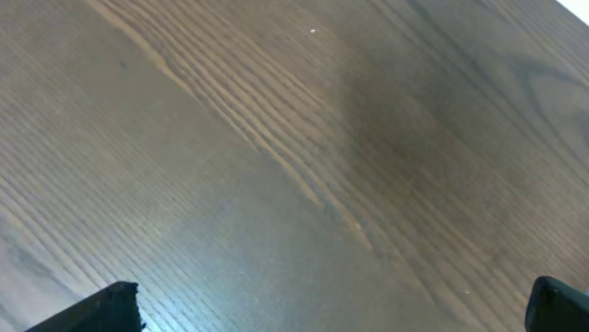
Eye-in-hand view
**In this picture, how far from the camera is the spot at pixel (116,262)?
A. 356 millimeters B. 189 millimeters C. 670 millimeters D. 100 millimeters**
A. 356 millimeters

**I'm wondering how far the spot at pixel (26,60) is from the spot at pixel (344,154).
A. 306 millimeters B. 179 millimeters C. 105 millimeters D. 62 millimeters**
A. 306 millimeters

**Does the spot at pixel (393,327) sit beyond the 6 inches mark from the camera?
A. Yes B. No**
A. Yes

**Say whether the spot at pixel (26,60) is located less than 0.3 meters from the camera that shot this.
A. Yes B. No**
B. No

